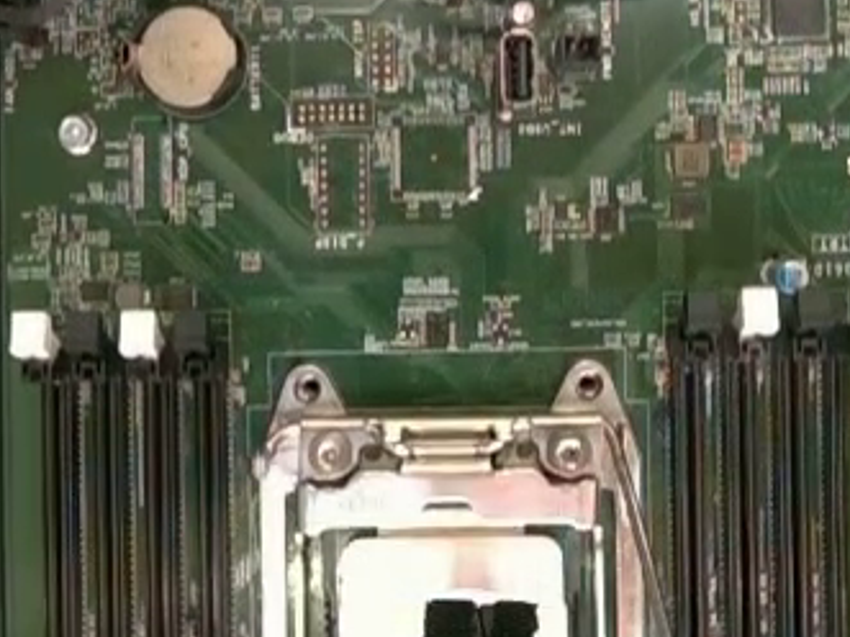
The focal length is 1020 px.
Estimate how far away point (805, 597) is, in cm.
19.8
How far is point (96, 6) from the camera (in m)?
0.207
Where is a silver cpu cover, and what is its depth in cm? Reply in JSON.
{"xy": [407, 509], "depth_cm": 19.6}
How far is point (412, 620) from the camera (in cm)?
19.5
